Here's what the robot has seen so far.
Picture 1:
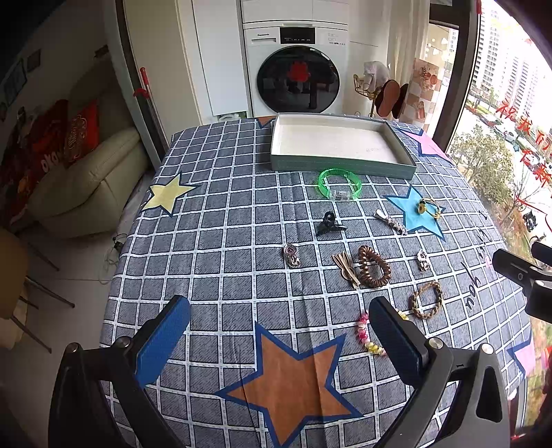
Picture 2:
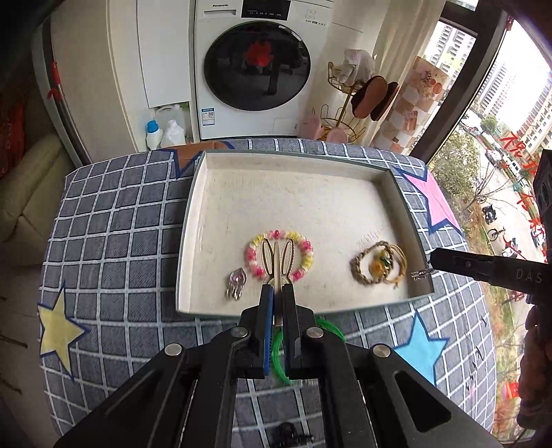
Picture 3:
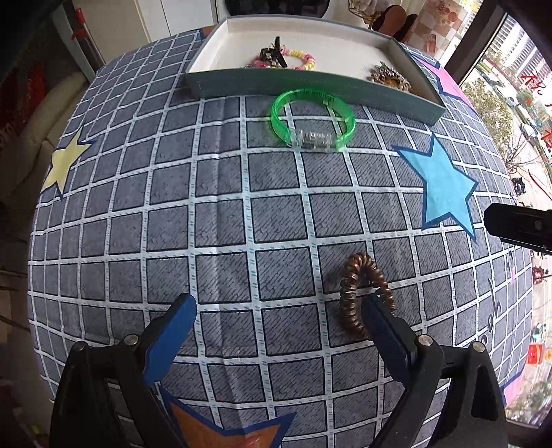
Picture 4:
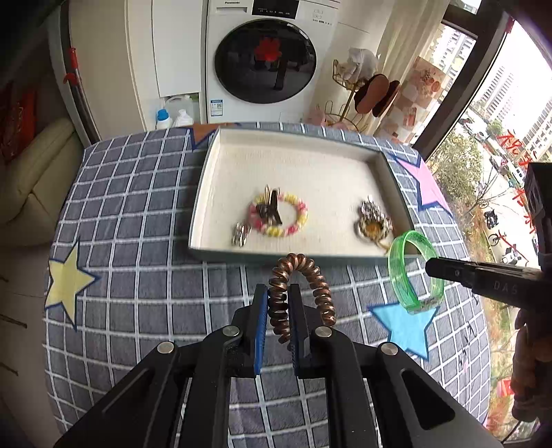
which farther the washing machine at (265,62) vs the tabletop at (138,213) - the washing machine
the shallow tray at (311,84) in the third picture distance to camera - 167 millimeters
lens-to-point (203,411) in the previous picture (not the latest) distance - 113 millimeters
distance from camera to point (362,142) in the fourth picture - 392 millimeters
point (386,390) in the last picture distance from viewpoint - 47 millimeters
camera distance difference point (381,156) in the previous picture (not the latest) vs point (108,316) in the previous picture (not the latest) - 44 millimeters
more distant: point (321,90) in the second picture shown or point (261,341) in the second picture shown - point (321,90) in the second picture shown
